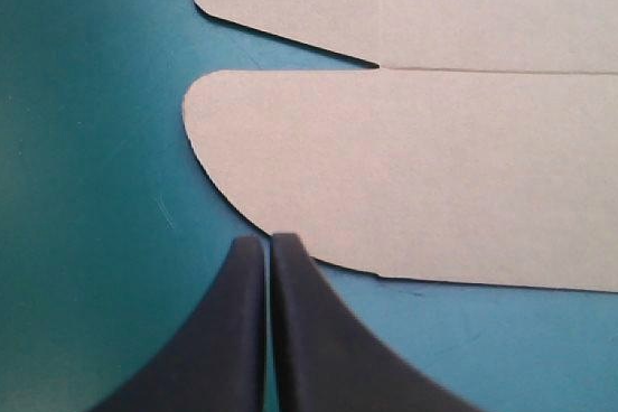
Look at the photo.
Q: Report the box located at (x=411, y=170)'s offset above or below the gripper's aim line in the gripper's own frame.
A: down: 33 mm
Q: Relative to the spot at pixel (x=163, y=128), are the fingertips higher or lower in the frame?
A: lower
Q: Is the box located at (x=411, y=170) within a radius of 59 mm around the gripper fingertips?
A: no
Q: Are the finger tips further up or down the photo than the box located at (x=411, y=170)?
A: down
